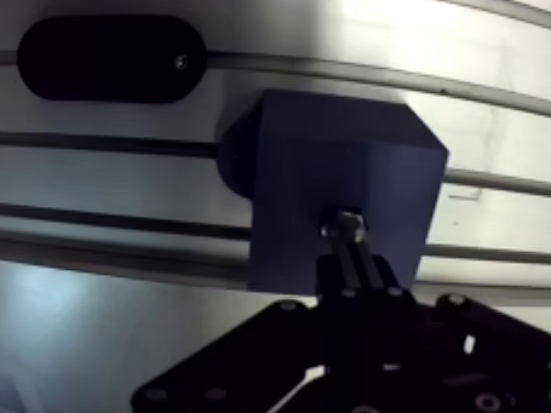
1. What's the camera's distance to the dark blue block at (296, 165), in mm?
173 mm from the camera.
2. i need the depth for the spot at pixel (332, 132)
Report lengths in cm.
About 17.6 cm.
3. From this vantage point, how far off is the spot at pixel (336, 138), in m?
It's about 0.171 m away.
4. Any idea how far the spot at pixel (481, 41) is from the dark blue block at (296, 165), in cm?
About 12.8 cm.
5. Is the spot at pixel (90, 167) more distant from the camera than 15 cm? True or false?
True.
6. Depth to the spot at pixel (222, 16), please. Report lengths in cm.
Maybe 21.3 cm.
